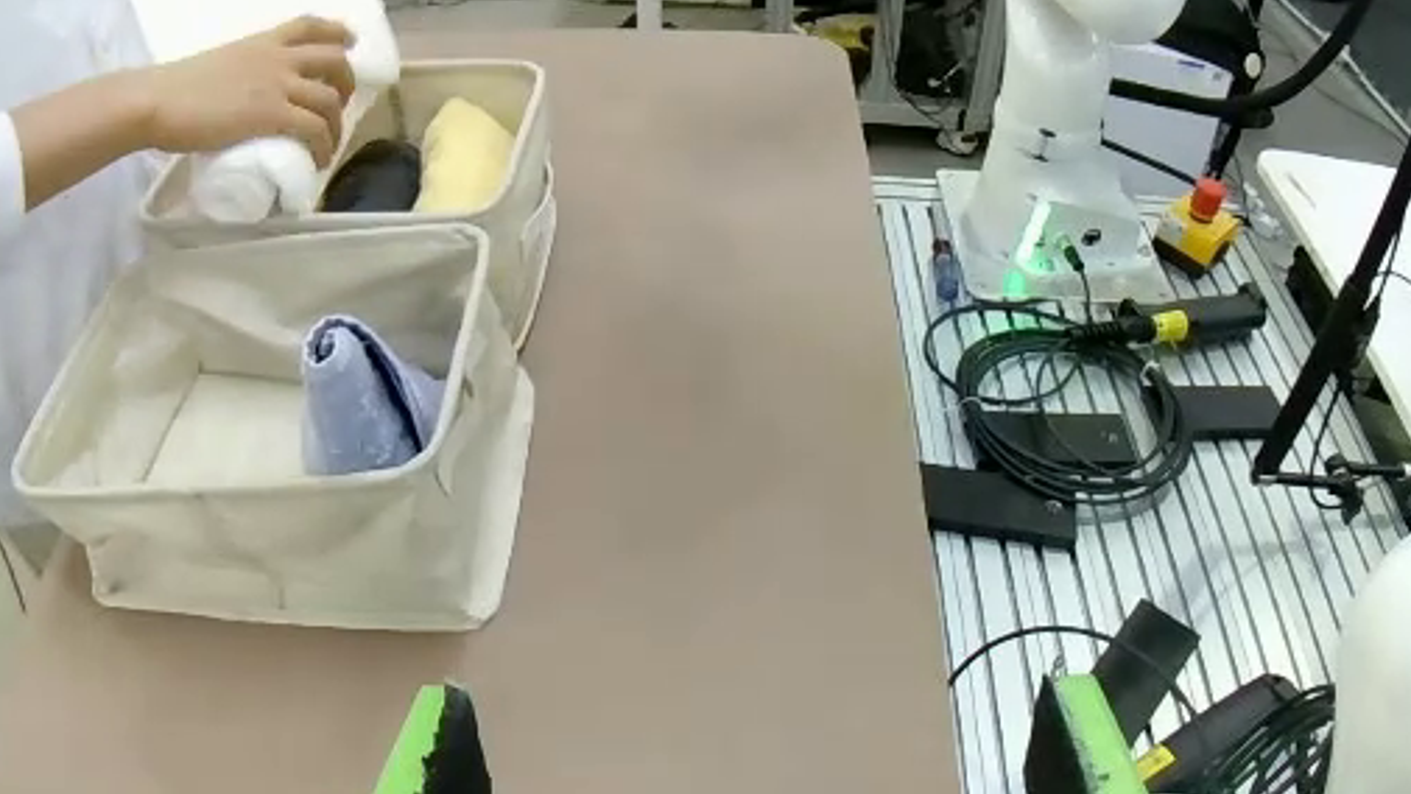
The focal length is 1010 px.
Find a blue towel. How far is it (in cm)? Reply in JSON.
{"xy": [373, 403], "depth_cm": 47.3}
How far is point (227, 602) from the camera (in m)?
0.558
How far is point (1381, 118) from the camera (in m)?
3.157
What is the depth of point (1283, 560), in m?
0.805
